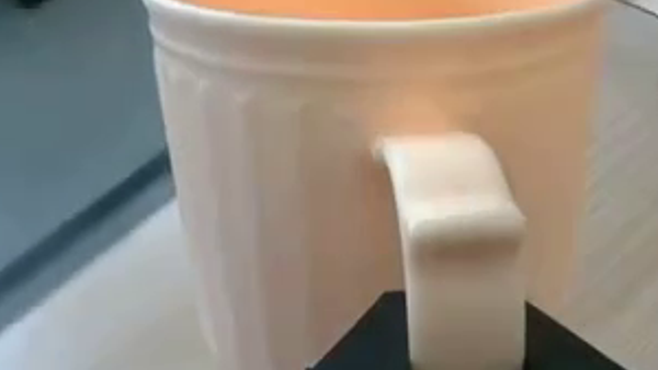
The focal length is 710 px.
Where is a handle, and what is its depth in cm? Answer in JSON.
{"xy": [459, 215], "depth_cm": 7.9}
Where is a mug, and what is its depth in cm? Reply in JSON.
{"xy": [378, 60], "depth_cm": 9.3}
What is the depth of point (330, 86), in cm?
9.4
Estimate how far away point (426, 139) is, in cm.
9.6
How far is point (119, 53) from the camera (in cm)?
224.0
